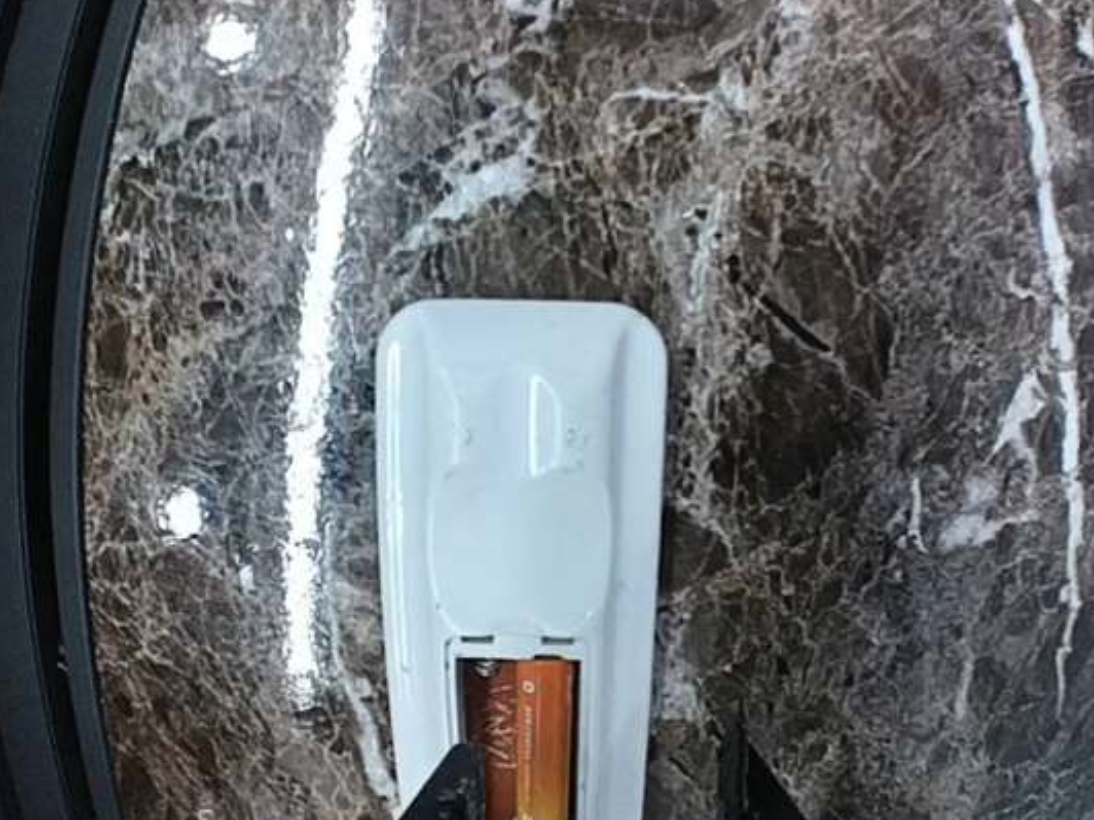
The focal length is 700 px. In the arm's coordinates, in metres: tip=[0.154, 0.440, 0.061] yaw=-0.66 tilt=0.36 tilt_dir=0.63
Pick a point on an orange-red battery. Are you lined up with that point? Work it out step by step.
Orange-red battery: pixel (541, 749)
Spot straight below the gripper: (586, 698)
Gap right in the image ≈ -0.008 m
Gap up in the image ≈ -0.010 m
Image right, in the arm's axes = (cos(yaw), sin(yaw)) = (cos(-0.66), sin(-0.66)) = (0.790, -0.613)
Image up, in the arm's axes = (-sin(yaw), cos(yaw)) = (0.613, 0.790)
Move = gap right × image right + gap up × image up = -0.008 × (0.790, -0.613) + (-0.010) × (0.613, 0.790) = (-0.012, -0.003) m
Target = tip + move = (0.154, 0.440) + (-0.012, -0.003) = (0.142, 0.437) m
Length of the move = √((-0.012)² + (-0.003)²) = 0.012 m
Lined up (within 0.02 m)? 0.012 < 0.02, so yes
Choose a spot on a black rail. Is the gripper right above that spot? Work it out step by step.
Black rail: pixel (21, 416)
Spot straight below the gripper: (586, 698)
Gap right in the image ≈ -0.125 m
Gap up in the image ≈ 0.051 m
Image right, in the arm's axes = (cos(yaw), sin(yaw)) = (cos(-0.66), sin(-0.66)) = (0.790, -0.613)
Image up, in the arm's axes = (-sin(yaw), cos(yaw)) = (0.613, 0.790)
Move = gap right × image right + gap up × image up = -0.125 × (0.790, -0.613) + 0.051 × (0.613, 0.790) = (-0.067, 0.117) m
Target = tip + move = (0.154, 0.440) + (-0.067, 0.117) = (0.087, 0.557) m
Length of the move = √((-0.067)² + 0.117²) = 0.135 m
Lined up (within 0.02 m)? 0.135 ≥ 0.02, so no
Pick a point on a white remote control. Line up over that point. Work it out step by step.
White remote control: pixel (519, 539)
Spot straight below the gripper: (586, 698)
Gap right in the image ≈ -0.011 m
Gap up in the image ≈ 0.031 m
Image right, in the arm's axes = (cos(yaw), sin(yaw)) = (cos(-0.66), sin(-0.66)) = (0.790, -0.613)
Image up, in the arm's axes = (-sin(yaw), cos(yaw)) = (0.613, 0.790)
Move = gap right × image right + gap up × image up = -0.011 × (0.790, -0.613) + 0.031 × (0.613, 0.790) = (0.010, 0.031) m
Target = tip + move = (0.154, 0.440) + (0.010, 0.031) = (0.164, 0.471) m
Length of the move = √(0.010² + 0.031²) = 0.033 m
Lined up before moving (within 0.02 m)? 0.033 ≥ 0.02, so no
